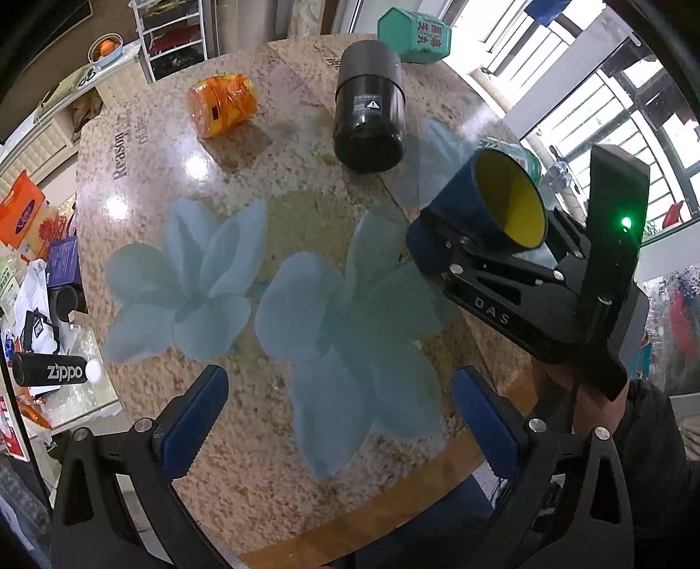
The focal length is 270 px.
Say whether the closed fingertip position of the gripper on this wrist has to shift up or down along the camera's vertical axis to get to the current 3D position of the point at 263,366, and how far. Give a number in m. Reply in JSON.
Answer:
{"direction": "down", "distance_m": 0.025}

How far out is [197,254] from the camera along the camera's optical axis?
0.679 ft

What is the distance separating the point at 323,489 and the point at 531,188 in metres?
0.300

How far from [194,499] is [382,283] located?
271 mm

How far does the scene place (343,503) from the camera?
188mm

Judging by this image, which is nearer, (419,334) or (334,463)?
(334,463)

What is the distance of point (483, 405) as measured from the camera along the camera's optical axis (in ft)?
0.266

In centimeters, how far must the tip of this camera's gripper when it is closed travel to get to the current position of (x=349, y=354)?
8.9

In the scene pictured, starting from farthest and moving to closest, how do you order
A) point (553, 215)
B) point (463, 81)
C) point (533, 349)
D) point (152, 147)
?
point (463, 81), point (152, 147), point (553, 215), point (533, 349)

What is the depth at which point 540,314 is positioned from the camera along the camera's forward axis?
0.106 metres

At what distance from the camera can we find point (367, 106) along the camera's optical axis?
0.633ft

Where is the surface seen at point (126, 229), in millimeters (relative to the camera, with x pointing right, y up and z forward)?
(-214, 61, 194)

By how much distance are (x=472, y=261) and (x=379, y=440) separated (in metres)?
0.166

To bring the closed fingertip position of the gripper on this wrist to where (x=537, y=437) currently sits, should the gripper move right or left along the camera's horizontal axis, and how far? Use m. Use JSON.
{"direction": "right", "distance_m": 0.059}

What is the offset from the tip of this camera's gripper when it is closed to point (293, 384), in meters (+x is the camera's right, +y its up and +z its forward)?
(-0.040, -0.040, 0.073)

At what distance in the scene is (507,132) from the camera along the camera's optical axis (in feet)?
1.132

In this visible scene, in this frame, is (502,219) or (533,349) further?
(502,219)

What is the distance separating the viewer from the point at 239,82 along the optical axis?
19.0cm

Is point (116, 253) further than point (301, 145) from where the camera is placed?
No

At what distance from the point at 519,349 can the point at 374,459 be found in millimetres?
200

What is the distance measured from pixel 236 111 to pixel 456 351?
0.316 meters

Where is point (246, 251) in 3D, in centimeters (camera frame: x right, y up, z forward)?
(-8.3, 3.3, 21.7)

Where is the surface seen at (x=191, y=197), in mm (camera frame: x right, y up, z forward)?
(-145, 89, 215)

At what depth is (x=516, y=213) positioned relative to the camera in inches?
6.97

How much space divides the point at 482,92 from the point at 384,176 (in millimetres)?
2407

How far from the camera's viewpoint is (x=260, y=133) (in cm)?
24.3

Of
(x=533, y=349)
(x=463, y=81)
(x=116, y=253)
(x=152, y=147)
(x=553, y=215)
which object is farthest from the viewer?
(x=463, y=81)
